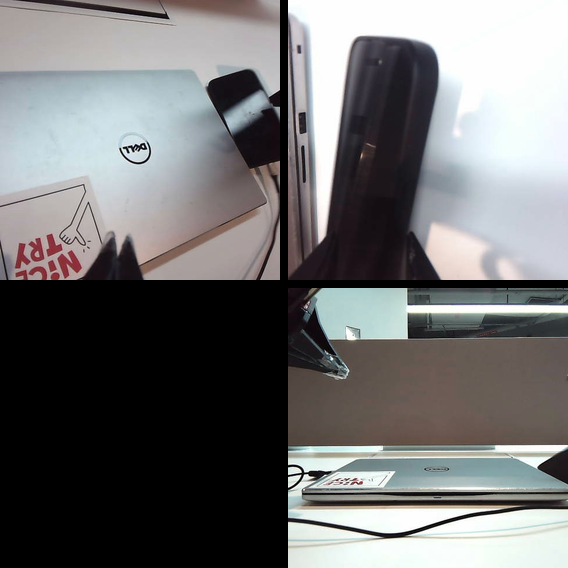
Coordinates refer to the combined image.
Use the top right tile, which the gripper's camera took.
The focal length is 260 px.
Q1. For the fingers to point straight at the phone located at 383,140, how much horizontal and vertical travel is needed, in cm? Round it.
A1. 0 centimeters right, then 2 centimeters up

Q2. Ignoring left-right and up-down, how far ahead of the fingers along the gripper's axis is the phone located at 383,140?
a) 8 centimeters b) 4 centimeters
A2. b

